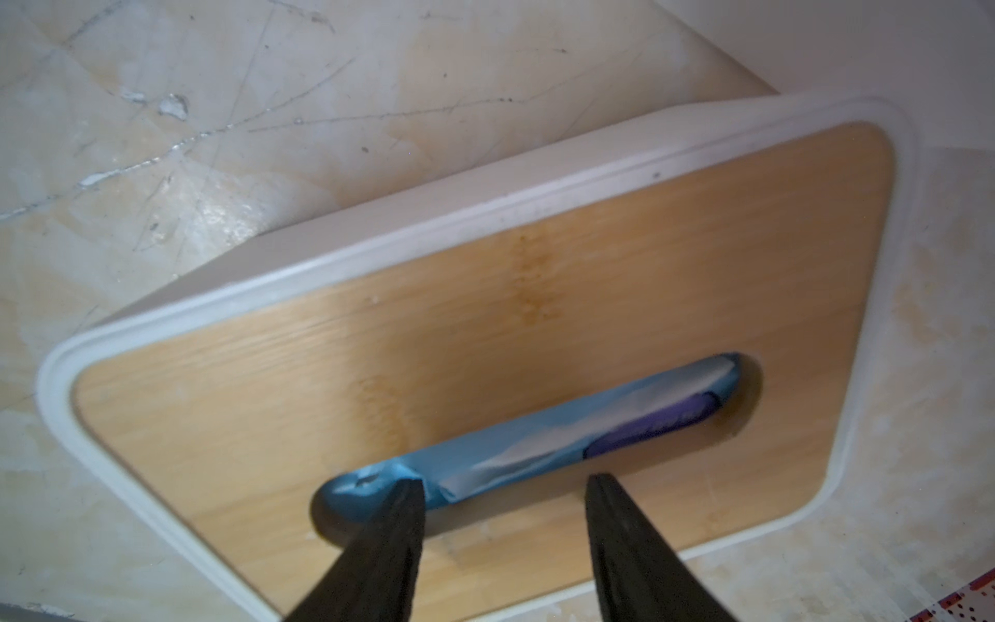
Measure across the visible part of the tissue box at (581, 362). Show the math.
True size ≈ 17.4 cm
Endpoints: (127, 505), (874, 271)
Size in pixels = sqrt((874 - 127)^2 + (505 - 271)^2) = 783 px
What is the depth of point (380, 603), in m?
0.067
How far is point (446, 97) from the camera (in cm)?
10.6
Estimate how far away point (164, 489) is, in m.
0.078
